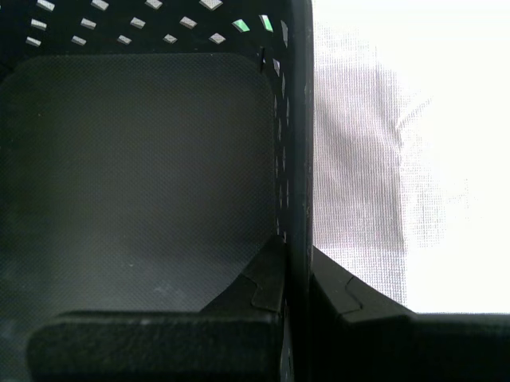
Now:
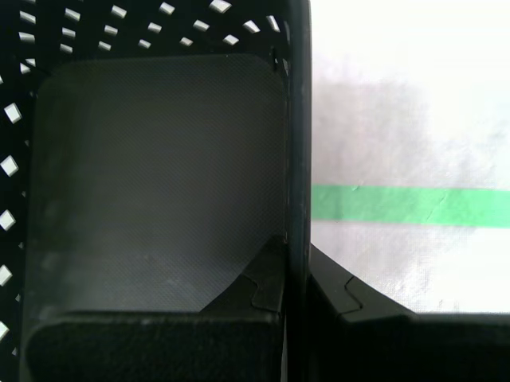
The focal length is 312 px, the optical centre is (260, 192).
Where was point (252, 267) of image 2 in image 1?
on the gripper
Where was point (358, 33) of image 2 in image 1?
out of view
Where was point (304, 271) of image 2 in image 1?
on the gripper
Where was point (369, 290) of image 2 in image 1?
on the gripper
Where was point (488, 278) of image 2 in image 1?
out of view
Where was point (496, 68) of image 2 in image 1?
out of view
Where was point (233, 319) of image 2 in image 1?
on the gripper
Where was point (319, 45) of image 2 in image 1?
out of view
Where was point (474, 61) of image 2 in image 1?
out of view
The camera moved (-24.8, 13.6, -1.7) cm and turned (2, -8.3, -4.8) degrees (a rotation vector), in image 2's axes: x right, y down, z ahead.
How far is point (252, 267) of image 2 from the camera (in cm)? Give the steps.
In image 1: it moves with the camera, so can't triangulate
Estimated depth ~ 7.9 cm
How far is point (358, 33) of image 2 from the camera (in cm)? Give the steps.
In image 1: out of view, so can't triangulate
Estimated depth ~ 17.2 cm
